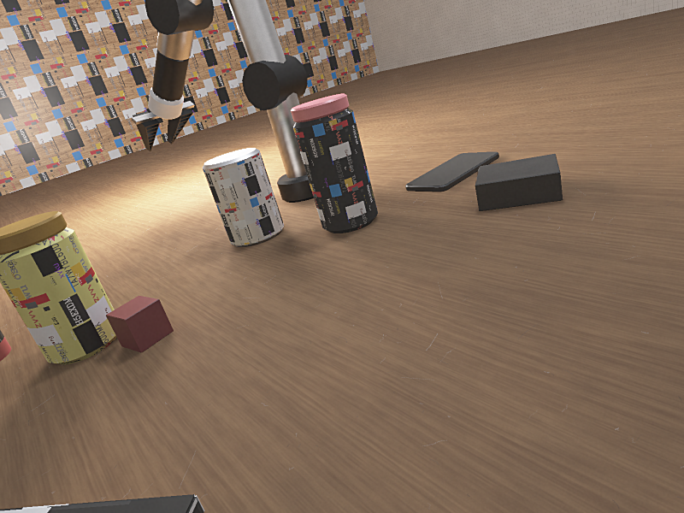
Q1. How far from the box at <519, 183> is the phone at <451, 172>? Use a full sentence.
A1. The box at <519, 183> lies at a distance from the phone at <451, 172> of about 0.167 m.

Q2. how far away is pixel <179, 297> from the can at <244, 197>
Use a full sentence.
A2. Taking depth into account, the can at <244, 197> and pixel <179, 297> are 0.144 m apart.

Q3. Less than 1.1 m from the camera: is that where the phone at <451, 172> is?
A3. yep

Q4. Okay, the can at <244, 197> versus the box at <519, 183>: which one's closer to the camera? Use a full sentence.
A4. Between the can at <244, 197> and the box at <519, 183>, the one more in the foreground is the box.

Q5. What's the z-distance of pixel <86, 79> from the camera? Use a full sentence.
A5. Pixel <86, 79> lies at roughly 2.357 m from the camera.

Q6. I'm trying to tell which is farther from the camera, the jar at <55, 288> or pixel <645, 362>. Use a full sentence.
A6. Between pixel <645, 362> and the jar at <55, 288>, the one that lies farther from the camera is the jar at <55, 288>.

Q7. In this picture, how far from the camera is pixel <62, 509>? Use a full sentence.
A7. The range from the camera to pixel <62, 509> is 0.256 m.

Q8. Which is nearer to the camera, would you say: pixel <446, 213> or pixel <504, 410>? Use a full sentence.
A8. For pixel <446, 213> versus pixel <504, 410>, closer to the camera is pixel <504, 410>.

